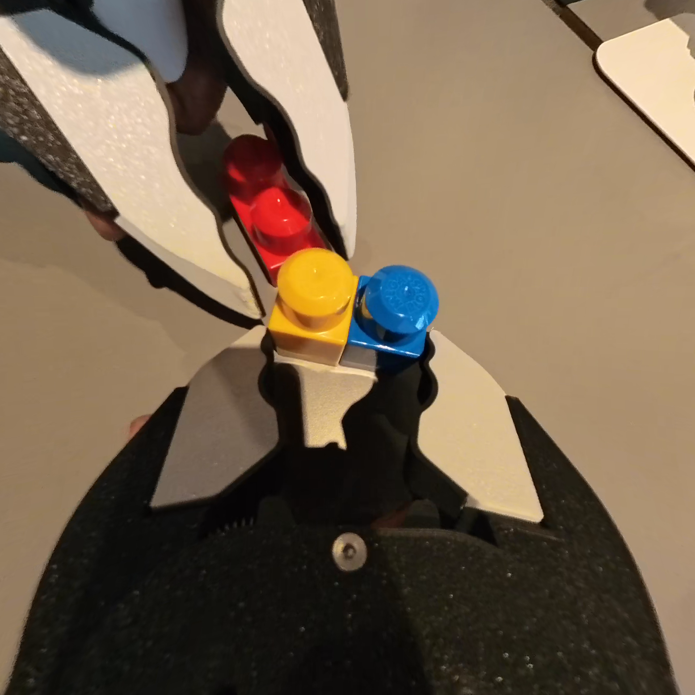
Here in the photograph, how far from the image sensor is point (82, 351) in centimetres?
13.8

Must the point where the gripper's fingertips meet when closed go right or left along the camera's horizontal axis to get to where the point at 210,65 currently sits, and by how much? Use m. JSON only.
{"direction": "left", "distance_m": 0.052}

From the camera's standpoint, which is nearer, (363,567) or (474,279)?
(363,567)

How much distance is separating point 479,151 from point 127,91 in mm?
207

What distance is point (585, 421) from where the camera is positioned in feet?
0.516

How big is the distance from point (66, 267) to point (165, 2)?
123mm

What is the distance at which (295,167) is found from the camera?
0.107 m

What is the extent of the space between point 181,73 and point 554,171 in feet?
0.753

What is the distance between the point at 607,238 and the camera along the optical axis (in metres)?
0.194

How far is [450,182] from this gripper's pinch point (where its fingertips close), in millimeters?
128

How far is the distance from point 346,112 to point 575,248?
0.171 metres

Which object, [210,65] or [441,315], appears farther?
[441,315]

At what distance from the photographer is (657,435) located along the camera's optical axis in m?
0.160

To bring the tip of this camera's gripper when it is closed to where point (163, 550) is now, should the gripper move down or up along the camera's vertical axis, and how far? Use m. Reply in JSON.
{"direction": "down", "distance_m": 0.047}

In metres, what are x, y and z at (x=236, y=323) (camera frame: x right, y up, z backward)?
(-0.057, 0.012, -0.150)

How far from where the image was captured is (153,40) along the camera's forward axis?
9.3 centimetres

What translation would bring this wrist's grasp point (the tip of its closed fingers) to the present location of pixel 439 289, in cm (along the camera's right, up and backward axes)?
(5.4, 2.3, -2.6)

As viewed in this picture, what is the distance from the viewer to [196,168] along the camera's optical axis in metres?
0.172

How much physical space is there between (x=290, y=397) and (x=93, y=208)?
0.326 ft

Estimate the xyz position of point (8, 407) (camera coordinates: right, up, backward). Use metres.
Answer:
(-0.149, -0.026, -0.128)

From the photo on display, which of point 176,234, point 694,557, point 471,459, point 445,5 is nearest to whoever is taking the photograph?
point 471,459

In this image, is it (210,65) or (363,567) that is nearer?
(363,567)

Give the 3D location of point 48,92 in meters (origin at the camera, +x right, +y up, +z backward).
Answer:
(-0.072, 0.062, -0.071)

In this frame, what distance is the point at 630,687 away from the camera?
3.9 centimetres

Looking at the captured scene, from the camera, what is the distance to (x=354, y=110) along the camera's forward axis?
19.9 centimetres

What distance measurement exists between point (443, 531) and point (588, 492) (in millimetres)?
37

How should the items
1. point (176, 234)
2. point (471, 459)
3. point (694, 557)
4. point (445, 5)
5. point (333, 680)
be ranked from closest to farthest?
point (333, 680), point (471, 459), point (176, 234), point (694, 557), point (445, 5)
